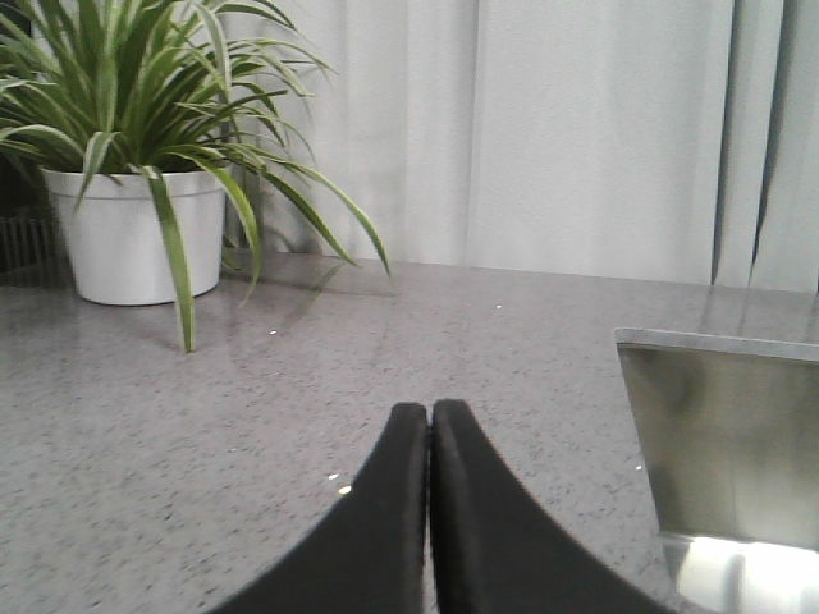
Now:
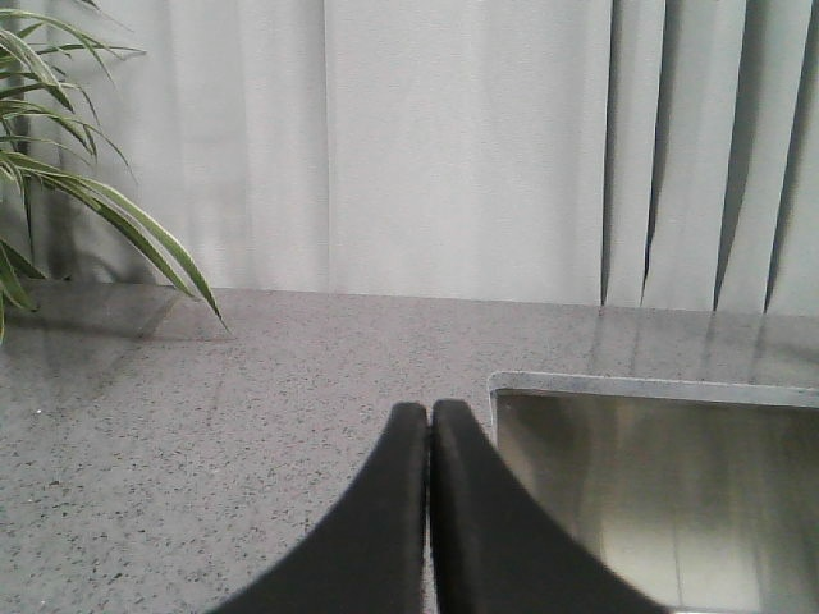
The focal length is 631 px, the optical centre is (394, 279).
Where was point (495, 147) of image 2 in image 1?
[619, 143]
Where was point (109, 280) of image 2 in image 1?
[285, 250]
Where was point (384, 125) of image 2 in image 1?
[522, 125]
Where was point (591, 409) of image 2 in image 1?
[700, 361]
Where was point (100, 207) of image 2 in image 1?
[288, 190]
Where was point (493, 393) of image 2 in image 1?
[615, 345]
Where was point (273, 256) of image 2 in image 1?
[420, 234]
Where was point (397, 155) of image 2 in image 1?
[531, 149]
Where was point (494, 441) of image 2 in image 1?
[619, 373]
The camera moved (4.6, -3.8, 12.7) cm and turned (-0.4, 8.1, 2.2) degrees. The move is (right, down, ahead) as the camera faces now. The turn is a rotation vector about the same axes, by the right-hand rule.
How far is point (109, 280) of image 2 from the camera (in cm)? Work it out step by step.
Match in image 1: (285, 250)
Lens distortion: small
With the camera's turn undone = (285, 250) rotated by (0.4, -8.1, -2.2) degrees = (189, 251)
Shift in x = 189 − 109 = 80 px
Pixels from centre = 189 − 394 = -205 px
Depth = (focal length × move right − pixels from centre × move ahead) / shift = (631 × 4.6 − (-205) × 12.7) / 80 = (2902.6 − (-2603.5)) / 80 = 5506.1 / 80 = 68.8 cm
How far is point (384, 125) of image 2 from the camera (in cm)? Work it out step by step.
Match in image 1: (522, 125)
Lens distortion: small
With the camera's turn undone = (522, 125) rotated by (0.4, -8.1, -2.2) degrees = (425, 120)
Shift in x = 425 − 384 = 41 px
Pixels from centre = 425 − 394 = 31 px
Depth = (focal length × move right − pixels from centre × move ahead) / shift = (631 × 4.6 − 31 × 12.7) / 41 = (2902.6 − 393.7) / 41 = 2508.9 / 41 = 61.2 cm
